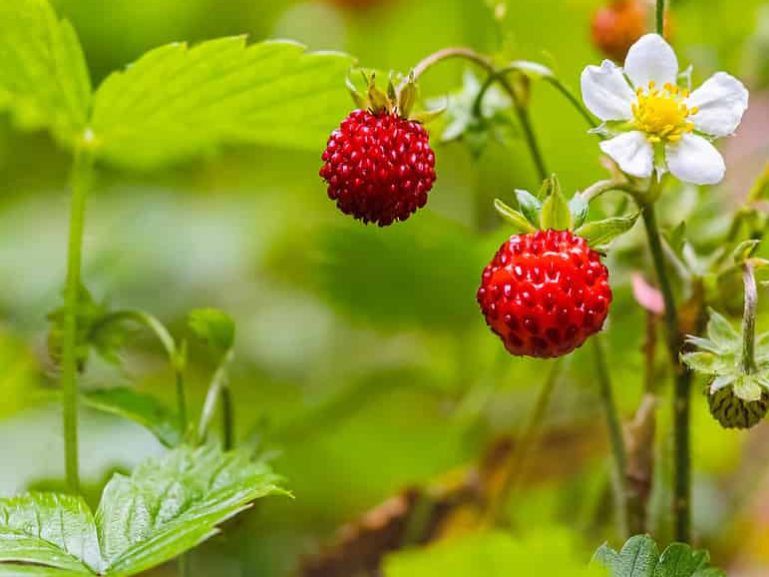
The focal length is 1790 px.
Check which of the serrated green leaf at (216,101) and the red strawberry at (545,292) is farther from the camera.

the serrated green leaf

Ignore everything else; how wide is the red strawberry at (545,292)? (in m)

approximately 0.012 metres

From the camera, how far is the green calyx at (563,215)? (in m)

approximately 0.174 metres

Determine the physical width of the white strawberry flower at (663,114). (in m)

approximately 0.016 metres

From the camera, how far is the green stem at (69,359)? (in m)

approximately 0.195 metres

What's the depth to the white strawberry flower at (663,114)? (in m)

approximately 0.177 metres

